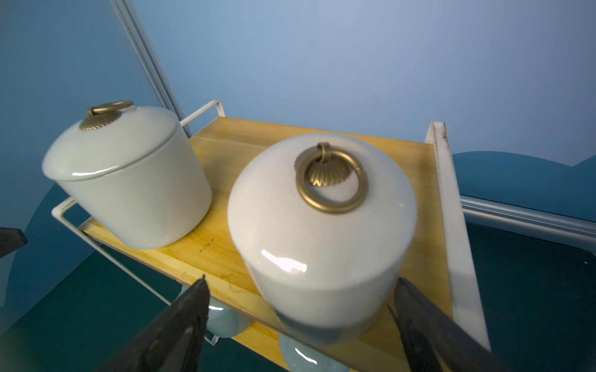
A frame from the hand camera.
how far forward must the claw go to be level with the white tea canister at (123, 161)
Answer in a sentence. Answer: For the fingertips to be even with the white tea canister at (123, 161), the arm must advance 4.4 cm.
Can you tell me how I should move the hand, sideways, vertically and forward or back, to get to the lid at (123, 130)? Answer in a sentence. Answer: Measured from the fingertips in the gripper frame, the lid at (123, 130) lies 10.4 cm to the left, 5.6 cm up and 5.8 cm forward.
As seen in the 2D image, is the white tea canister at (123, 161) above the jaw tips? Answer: Yes.
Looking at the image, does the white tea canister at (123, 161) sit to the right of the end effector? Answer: No
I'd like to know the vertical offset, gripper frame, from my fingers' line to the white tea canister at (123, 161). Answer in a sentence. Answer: To bring the jaws onto the white tea canister at (123, 161) vertically in the wrist view, the gripper should travel 4.3 cm up.
